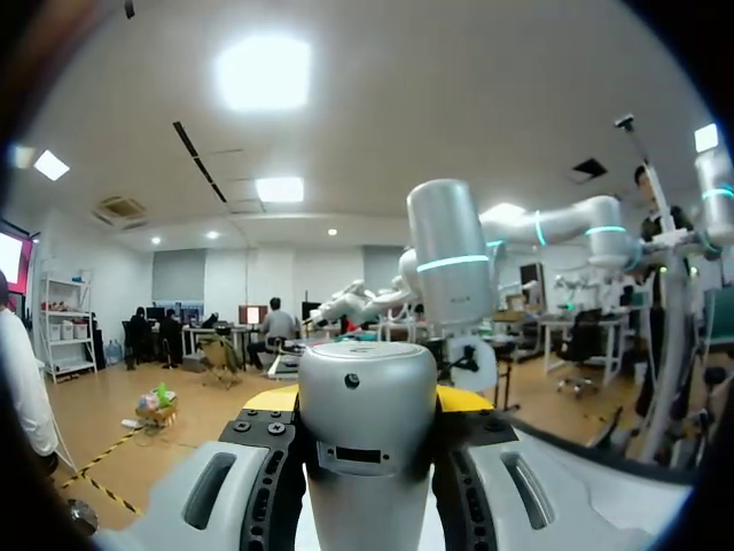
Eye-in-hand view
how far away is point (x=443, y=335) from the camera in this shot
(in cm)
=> 30.6
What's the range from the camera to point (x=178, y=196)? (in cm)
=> 237.2
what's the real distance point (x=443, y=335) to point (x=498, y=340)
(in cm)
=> 194.3
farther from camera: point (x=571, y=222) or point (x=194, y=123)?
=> point (x=194, y=123)
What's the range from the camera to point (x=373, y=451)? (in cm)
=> 6.4
